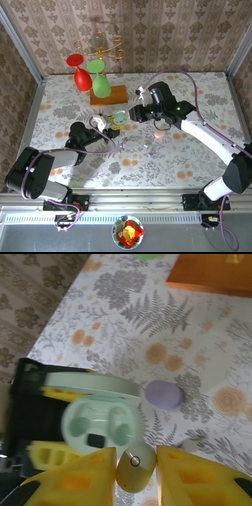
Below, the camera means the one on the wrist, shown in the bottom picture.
Q: i need the depth for the earbud at (x=133, y=469)
Tell me briefly.
A: The z-distance from the camera to the earbud at (x=133, y=469) is 8.5 centimetres.
Q: Length of the earbud at (x=133, y=469) (longest side)? Tell me briefly.
A: The actual length of the earbud at (x=133, y=469) is close to 2.1 centimetres.
Q: What's the actual width across the earbud at (x=133, y=469)? Tell me briefly.
A: Edge to edge, the earbud at (x=133, y=469) spans 1.4 centimetres.
